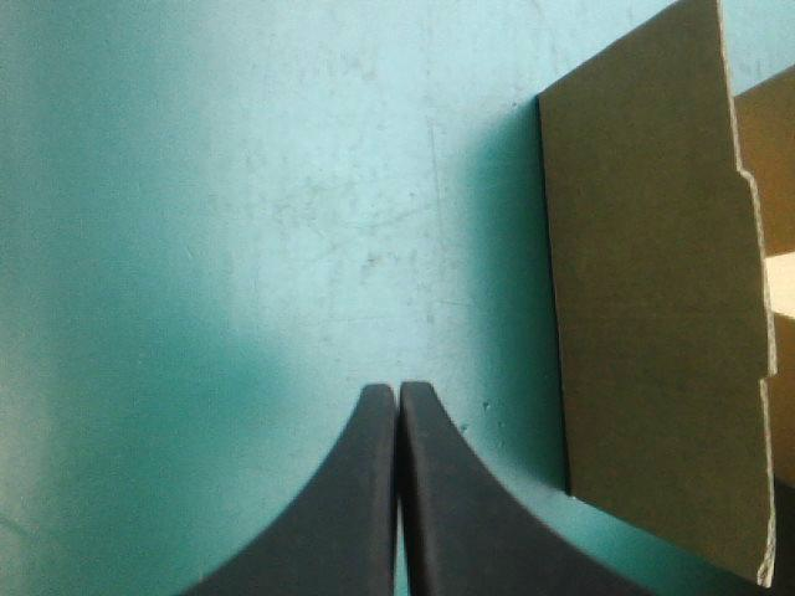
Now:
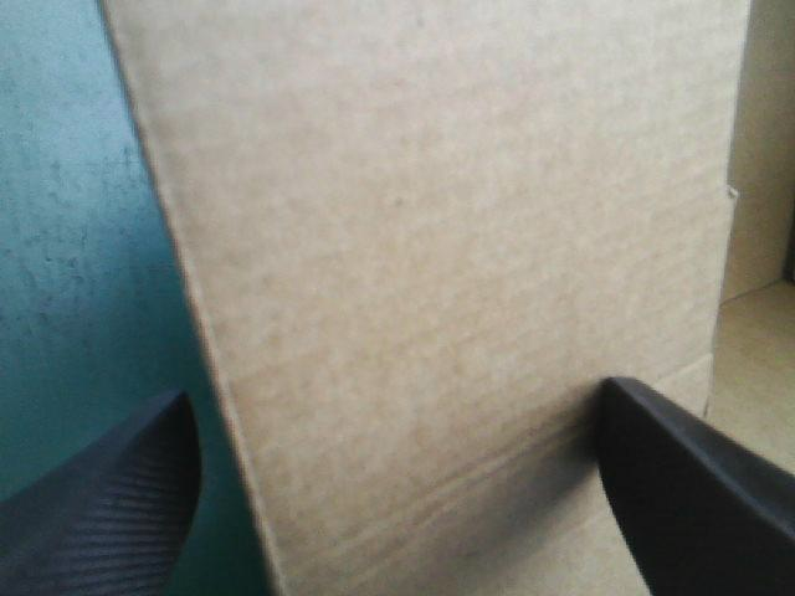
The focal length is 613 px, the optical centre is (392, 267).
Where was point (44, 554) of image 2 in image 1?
on the gripper
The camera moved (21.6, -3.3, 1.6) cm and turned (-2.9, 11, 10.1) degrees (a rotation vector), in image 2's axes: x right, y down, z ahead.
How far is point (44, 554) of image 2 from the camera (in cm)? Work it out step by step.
Match in image 1: it moves with the camera, so can't triangulate
Estimated depth ≈ 7.0 cm
